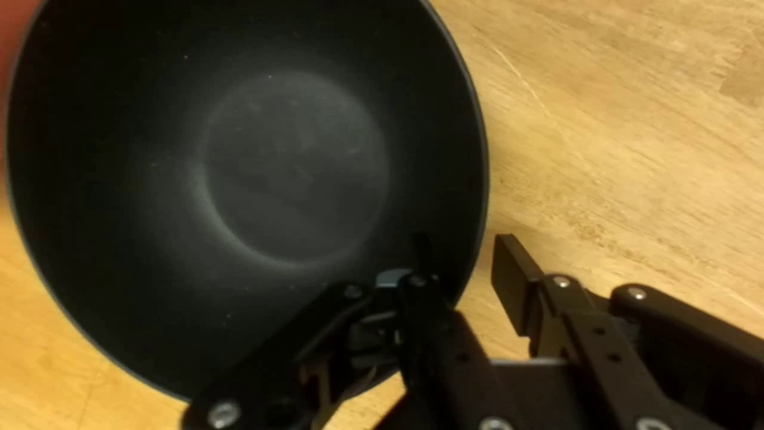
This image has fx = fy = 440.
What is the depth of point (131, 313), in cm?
18.1
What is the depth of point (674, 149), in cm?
19.0
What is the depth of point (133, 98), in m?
0.186
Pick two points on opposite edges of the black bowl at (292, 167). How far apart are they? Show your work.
True span ≈ 17.2 cm
Opposite edges: (11, 200), (487, 200)
Span in the image = 487 − 11 = 476 px
